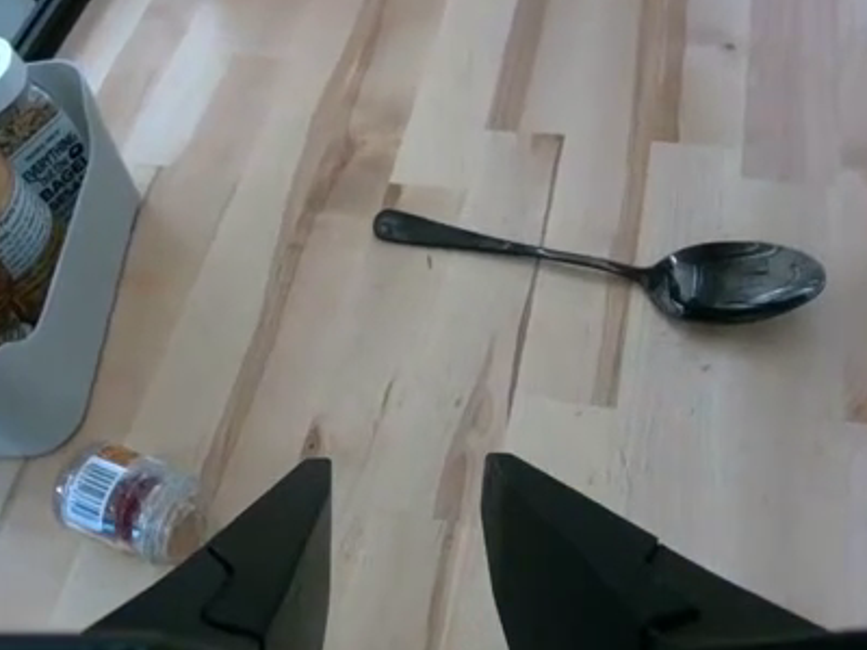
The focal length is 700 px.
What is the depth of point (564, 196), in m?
0.358
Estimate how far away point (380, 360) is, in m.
0.335
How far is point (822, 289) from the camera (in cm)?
28.4
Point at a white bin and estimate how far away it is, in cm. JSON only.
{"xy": [9, 412], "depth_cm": 30.6}
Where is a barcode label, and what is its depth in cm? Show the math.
Position in the image: (96, 477)
Endpoints: (81, 525), (103, 461)
Span in the image = sqrt((103 - 81)^2 + (525 - 461)^2) = 68 px
Actual span ≈ 2.7 cm
Distance from the camera = focal length * actual span / span in the image = 700 * 2.7 / 68 = 27.8 cm
